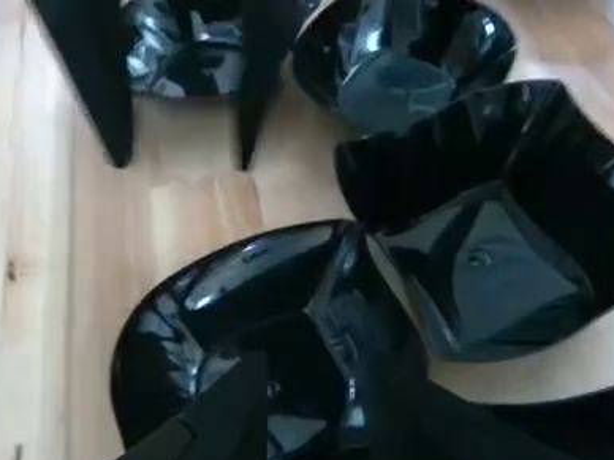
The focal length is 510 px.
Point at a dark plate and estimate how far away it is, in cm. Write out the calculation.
Position in the image: (532, 228)
Edge pixels: (475, 93), (576, 330)
Size in the image = √((576 − 475)² + (330 − 93)²) = 258 px
Actual size ≈ 8.4 cm
Distance from the camera = focal length × actual size / size in the image = 510 × 8.4 / 258 = 16.6 cm
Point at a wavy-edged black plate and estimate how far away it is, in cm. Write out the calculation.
Position in the image: (371, 92)
Edge pixels: (293, 65), (511, 65)
Size in the image = 511 − 293 = 218 px
Actual size ≈ 8.5 cm
Distance from the camera = focal length × actual size / size in the image = 510 × 8.5 / 218 = 19.9 cm
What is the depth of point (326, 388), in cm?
14.5
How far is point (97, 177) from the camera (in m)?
0.224
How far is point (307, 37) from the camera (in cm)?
21.5
